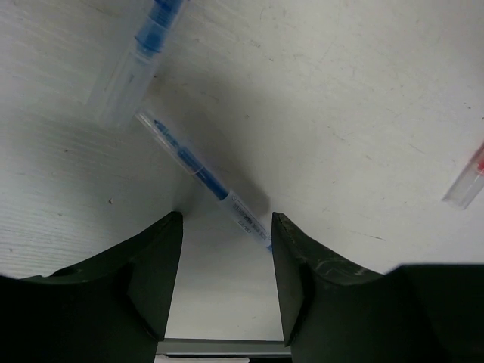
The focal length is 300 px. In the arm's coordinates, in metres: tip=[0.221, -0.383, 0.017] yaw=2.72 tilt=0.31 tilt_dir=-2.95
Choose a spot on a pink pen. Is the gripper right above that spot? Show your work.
Pink pen: at (467, 185)
Going straight down, the gripper lands at: (224, 212)
Offset right in the image ≈ 0.152 m
Offset up in the image ≈ -0.010 m (measured in the arm's xy plane; from this camera angle, the point appears above the landing spot)
Image right, in the arm's axes = (cos(yaw), sin(yaw)) = (cos(2.72), sin(2.72)) = (-0.912, 0.409)
Image up, in the arm's axes = (-sin(yaw), cos(yaw)) = (-0.409, -0.912)
Move = offset right · image right + offset up · image up = 0.152 · (-0.912, 0.409) + (-0.010) · (-0.409, -0.912) = (-0.135, 0.071) m
New position = tip + move = (0.221, -0.383) + (-0.135, 0.071) = (0.086, -0.312) m
Distance to move = √((-0.135)² + 0.071²) = 0.153 m
Lined up (within 0.02 m)? 0.153 ≥ 0.02, so no
